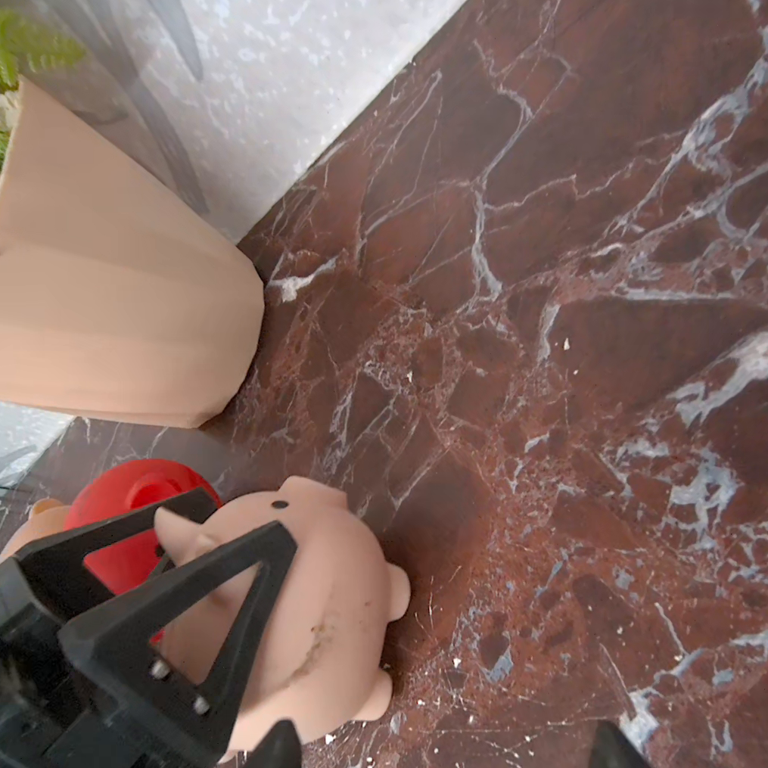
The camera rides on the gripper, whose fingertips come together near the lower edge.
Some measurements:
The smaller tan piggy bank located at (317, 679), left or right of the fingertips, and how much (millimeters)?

Left 53 mm.

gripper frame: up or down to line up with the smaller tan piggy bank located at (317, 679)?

Down.

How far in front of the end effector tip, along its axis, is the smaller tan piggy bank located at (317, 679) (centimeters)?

9.1 cm.

